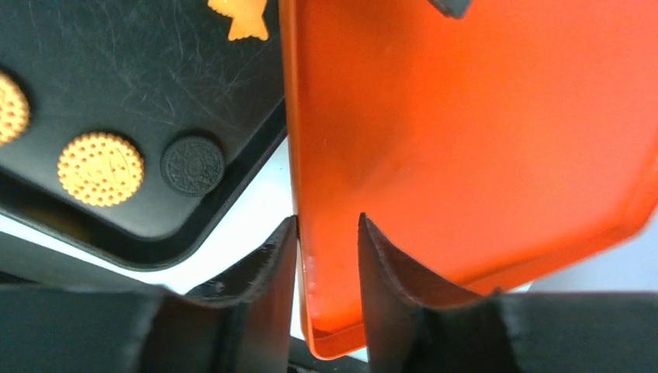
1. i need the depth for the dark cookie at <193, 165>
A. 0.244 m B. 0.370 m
A
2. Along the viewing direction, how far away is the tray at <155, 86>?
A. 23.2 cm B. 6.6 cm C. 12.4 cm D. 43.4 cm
A
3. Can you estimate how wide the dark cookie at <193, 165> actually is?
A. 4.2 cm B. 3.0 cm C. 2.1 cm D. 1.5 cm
A
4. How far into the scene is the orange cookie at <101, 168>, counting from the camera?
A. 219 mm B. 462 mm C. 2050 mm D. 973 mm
A
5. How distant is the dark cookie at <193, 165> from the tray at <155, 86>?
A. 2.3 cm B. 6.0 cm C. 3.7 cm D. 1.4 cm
B
